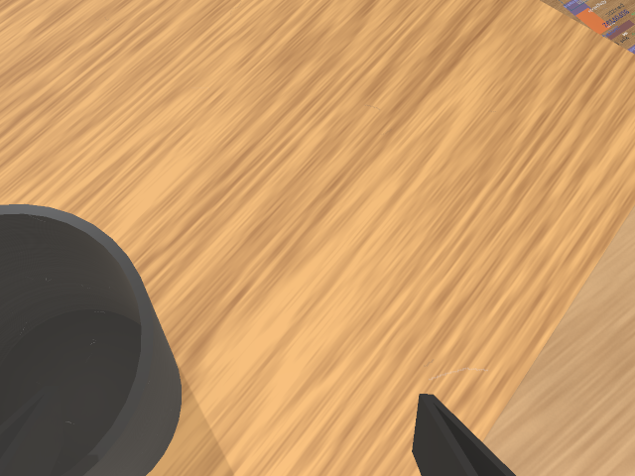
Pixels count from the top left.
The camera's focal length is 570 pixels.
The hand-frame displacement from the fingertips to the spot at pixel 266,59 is 1.2 cm to the right, 7.9 cm up and 20.5 cm forward.
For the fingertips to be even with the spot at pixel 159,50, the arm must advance 20.6 cm.
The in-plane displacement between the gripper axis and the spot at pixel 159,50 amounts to 4.4 cm to the left and 8.3 cm up.
